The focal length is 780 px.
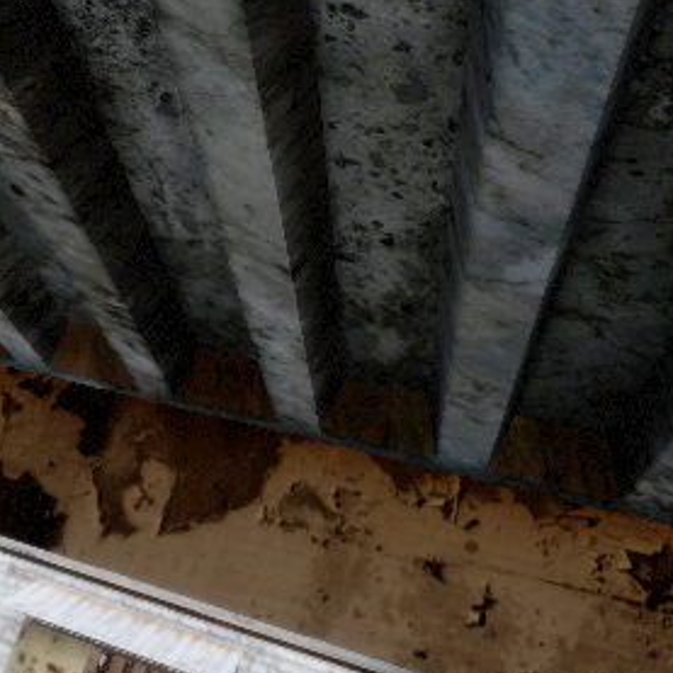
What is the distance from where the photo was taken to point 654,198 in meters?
1.58

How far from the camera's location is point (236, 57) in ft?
4.00

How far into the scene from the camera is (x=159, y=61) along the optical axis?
1.49m

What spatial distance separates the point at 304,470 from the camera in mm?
2708

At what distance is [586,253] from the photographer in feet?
5.83

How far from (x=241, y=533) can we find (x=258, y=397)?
1.47ft

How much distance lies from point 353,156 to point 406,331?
2.41 feet

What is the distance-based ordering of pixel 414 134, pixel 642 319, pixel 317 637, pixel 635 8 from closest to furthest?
pixel 635 8 → pixel 414 134 → pixel 642 319 → pixel 317 637

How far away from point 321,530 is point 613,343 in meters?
1.09

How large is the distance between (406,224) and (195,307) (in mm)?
888

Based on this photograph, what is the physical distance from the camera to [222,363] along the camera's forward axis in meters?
2.71

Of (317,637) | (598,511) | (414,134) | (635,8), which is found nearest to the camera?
(635,8)

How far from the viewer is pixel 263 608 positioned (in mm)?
2508

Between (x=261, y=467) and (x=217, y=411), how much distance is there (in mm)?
244

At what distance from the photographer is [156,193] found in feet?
6.28

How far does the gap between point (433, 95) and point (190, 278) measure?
107 centimetres

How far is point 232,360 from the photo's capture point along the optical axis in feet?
8.89

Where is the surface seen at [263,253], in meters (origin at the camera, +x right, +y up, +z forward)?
(-0.17, 0.19, 1.74)

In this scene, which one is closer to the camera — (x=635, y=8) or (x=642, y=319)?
(x=635, y=8)

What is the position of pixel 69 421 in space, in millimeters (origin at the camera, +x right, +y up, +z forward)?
(-1006, -315, 2809)

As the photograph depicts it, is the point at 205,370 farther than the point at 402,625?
Yes

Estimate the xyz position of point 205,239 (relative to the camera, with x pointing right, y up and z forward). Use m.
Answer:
(-0.36, 0.27, 2.06)
